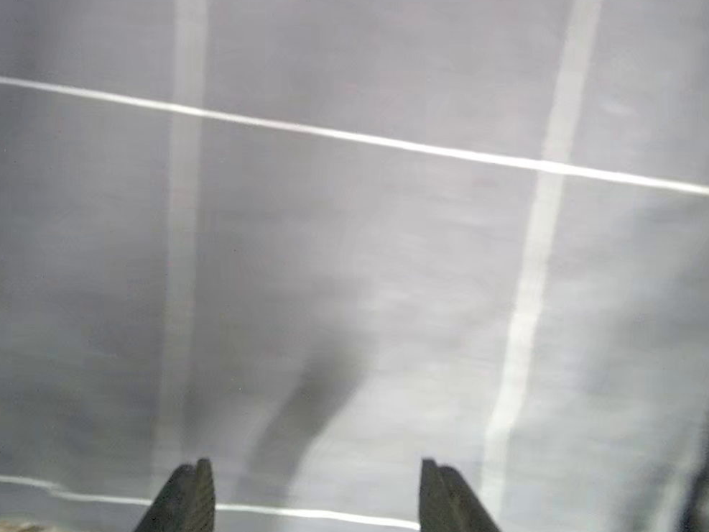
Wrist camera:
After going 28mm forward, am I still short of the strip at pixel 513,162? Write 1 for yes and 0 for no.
1

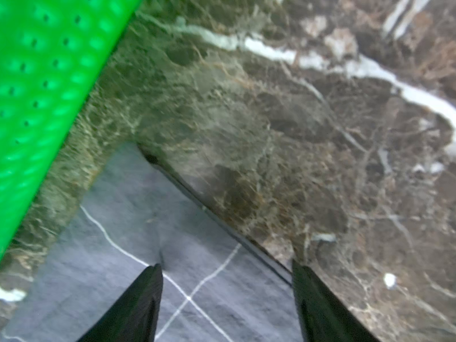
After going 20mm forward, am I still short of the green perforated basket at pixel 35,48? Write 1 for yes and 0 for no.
0

